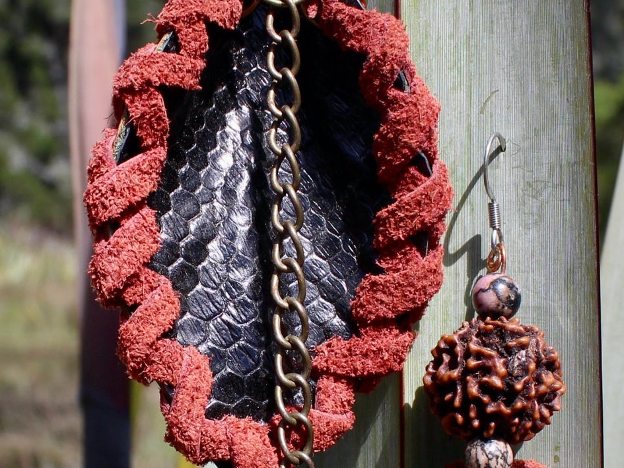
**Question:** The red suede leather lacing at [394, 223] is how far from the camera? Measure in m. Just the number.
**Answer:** 0.164

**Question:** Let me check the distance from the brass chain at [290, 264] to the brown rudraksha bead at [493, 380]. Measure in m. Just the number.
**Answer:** 0.033

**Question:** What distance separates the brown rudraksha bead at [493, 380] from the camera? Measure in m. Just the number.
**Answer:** 0.159

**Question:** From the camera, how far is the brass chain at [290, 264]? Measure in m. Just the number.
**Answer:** 0.165

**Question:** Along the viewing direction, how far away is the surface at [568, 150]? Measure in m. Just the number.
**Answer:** 0.172

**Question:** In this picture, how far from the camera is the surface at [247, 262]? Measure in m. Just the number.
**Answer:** 0.172

